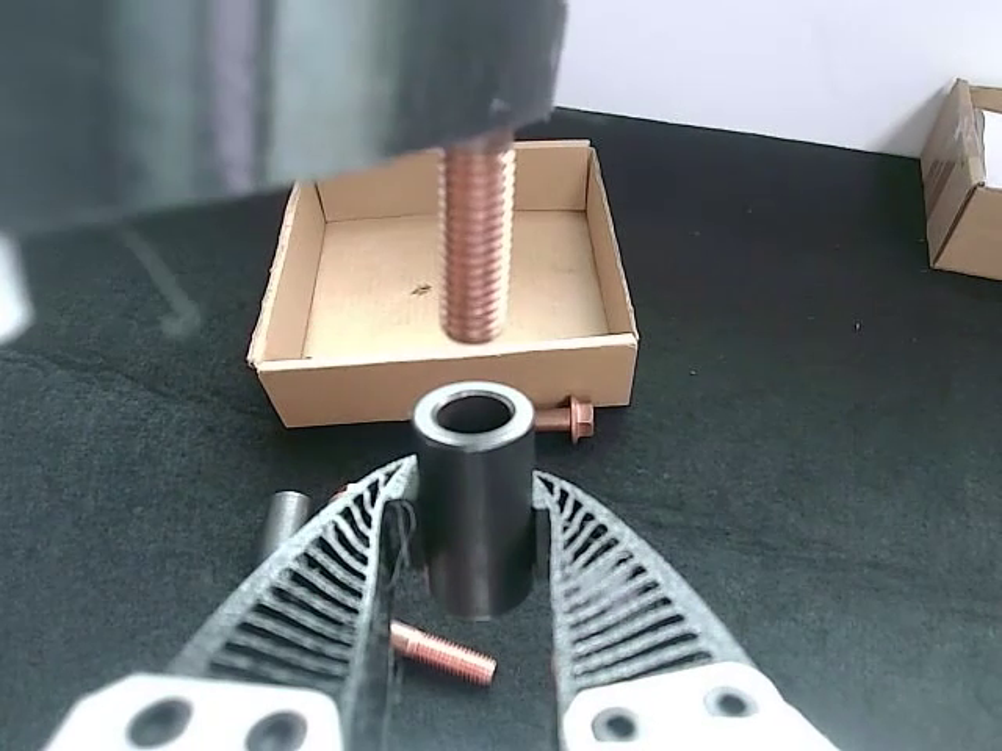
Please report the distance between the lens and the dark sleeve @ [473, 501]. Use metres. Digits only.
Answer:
0.111
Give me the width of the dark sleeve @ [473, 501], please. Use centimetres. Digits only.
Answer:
1.9
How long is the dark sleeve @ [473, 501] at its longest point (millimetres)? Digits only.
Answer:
41
